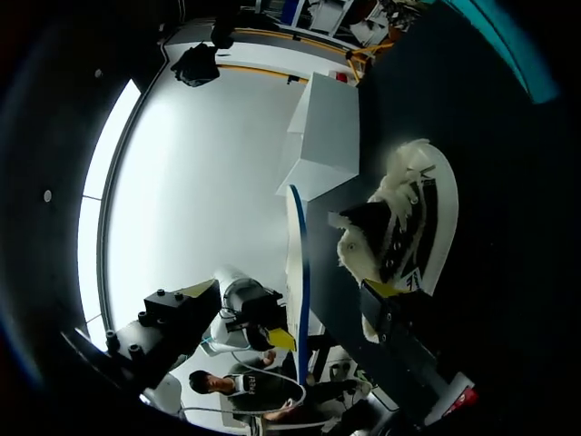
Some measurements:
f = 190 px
(1) distance from camera to the spot at pixel 225,355? Round it. Use a full sentence.
Solution: The depth of the spot at pixel 225,355 is 1.5 meters.
(2) distance from camera to the spot at pixel 324,354? Round it. Use a full sentence.
Solution: The depth of the spot at pixel 324,354 is 1.6 meters.
(3) distance from camera to the spot at pixel 164,229? Round it. Use a full sentence.
Solution: The depth of the spot at pixel 164,229 is 1.4 meters.
(4) distance from camera to the spot at pixel 425,121? Round it. Use a full sentence.
Solution: The depth of the spot at pixel 425,121 is 0.2 meters.
(5) distance from camera to the spot at pixel 276,59? Round it. Use a full sentence.
Solution: The depth of the spot at pixel 276,59 is 1.6 meters.
(6) distance from camera to the spot at pixel 350,62? Round it. Use a full sentence.
Solution: The depth of the spot at pixel 350,62 is 1.4 meters.
